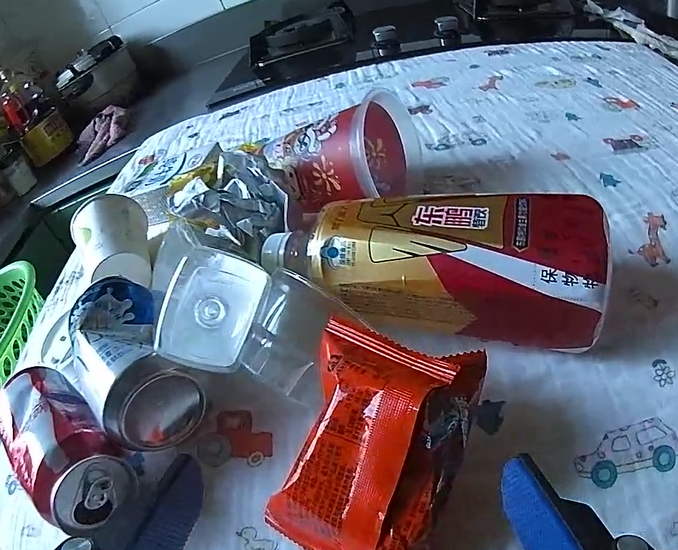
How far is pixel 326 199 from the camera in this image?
285 mm

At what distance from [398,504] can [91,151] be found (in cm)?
88.3

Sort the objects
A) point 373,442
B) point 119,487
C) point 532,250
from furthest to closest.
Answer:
point 119,487
point 532,250
point 373,442

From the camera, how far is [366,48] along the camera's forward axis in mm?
708

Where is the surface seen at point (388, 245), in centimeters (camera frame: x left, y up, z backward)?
(-2.2, 1.4, -19.7)

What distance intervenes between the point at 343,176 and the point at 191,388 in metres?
0.152

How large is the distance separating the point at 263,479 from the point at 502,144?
0.309 meters

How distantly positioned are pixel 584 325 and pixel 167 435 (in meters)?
0.206

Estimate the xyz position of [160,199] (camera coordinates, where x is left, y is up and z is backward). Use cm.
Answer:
(16.7, 7.5, -38.8)

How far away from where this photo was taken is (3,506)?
0.736 ft

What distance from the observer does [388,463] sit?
0.457 ft

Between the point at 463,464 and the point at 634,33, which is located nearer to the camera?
the point at 463,464

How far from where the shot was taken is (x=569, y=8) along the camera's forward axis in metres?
0.649

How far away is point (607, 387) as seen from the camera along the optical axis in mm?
177

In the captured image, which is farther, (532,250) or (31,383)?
(31,383)

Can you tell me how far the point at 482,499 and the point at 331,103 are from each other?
462mm

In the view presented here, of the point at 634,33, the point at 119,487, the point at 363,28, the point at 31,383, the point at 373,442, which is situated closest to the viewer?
the point at 373,442

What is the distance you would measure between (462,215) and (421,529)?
133mm

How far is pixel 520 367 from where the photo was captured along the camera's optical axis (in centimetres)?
19.9

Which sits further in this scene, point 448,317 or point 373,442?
point 448,317

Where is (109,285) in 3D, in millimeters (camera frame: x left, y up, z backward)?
(143, -2, -248)

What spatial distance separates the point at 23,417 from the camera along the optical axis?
194 mm

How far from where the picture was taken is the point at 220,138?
20.79 inches
